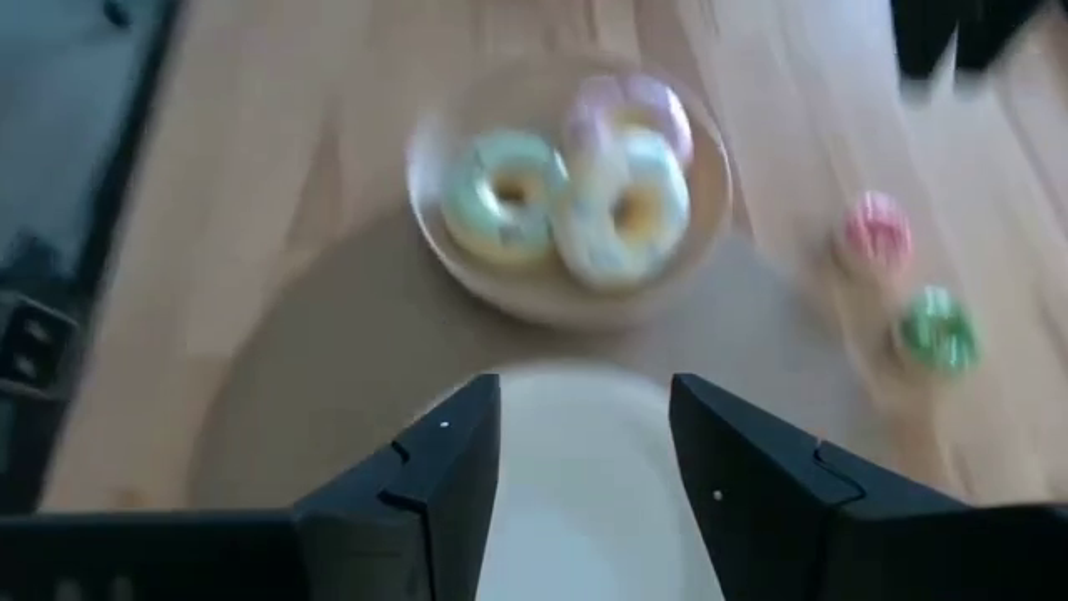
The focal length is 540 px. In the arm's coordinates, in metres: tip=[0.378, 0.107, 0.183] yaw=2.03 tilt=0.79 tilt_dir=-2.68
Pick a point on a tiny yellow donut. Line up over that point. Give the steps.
Tiny yellow donut: at (621, 222)
Going straight down, the gripper lands at: (563, 488)
Error right in the image ≈ 0.032 m
Error up in the image ≈ 0.137 m
Image right, in the arm's axes = (cos(yaw), sin(yaw)) = (cos(2.03), sin(2.03)) = (-0.443, 0.896)
Image up, in the arm's axes = (-sin(yaw), cos(yaw)) = (-0.896, -0.443)
Move = error right × image right + error up × image up = 0.032 × (-0.443, 0.896) + 0.137 × (-0.896, -0.443) = (-0.137, -0.032) m
Goal = tip + move = (0.378, 0.107) + (-0.137, -0.032) = (0.241, 0.075) m
Distance to move = √((-0.137)² + (-0.032)²) = 0.141 m
Lined up to begin with (within 0.02 m)? 0.141 ≥ 0.02, so no
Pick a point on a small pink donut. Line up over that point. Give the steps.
Small pink donut: at (624, 101)
Going straight down, the gripper lands at: (563, 488)
Error right in the image ≈ 0.043 m
Error up in the image ≈ 0.241 m
Image right, in the arm's axes = (cos(yaw), sin(yaw)) = (cos(2.03), sin(2.03)) = (-0.443, 0.896)
Image up, in the arm's axes = (-sin(yaw), cos(yaw)) = (-0.896, -0.443)
Move = error right × image right + error up × image up = 0.043 × (-0.443, 0.896) + 0.241 × (-0.896, -0.443) = (-0.235, -0.068) m
Goal = tip + move = (0.378, 0.107) + (-0.235, -0.068) = (0.143, 0.039) m
Distance to move = √((-0.235)² + (-0.068)²) = 0.245 m
Lined up to begin with (within 0.02 m)? 0.245 ≥ 0.02, so no
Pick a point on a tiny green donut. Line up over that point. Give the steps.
Tiny green donut: at (506, 184)
Going straight down, the gripper lands at: (563, 488)
Error right in the image ≈ -0.033 m
Error up in the image ≈ 0.172 m
Image right, in the arm's axes = (cos(yaw), sin(yaw)) = (cos(2.03), sin(2.03)) = (-0.443, 0.896)
Image up, in the arm's axes = (-sin(yaw), cos(yaw)) = (-0.896, -0.443)
Move = error right × image right + error up × image up = -0.033 × (-0.443, 0.896) + 0.172 × (-0.896, -0.443) = (-0.139, -0.106) m
Goal = tip + move = (0.378, 0.107) + (-0.139, -0.106) = (0.239, 0.001) m
Distance to move = √((-0.139)² + (-0.106)²) = 0.175 m
Lined up to begin with (within 0.02 m)? 0.175 ≥ 0.02, so no
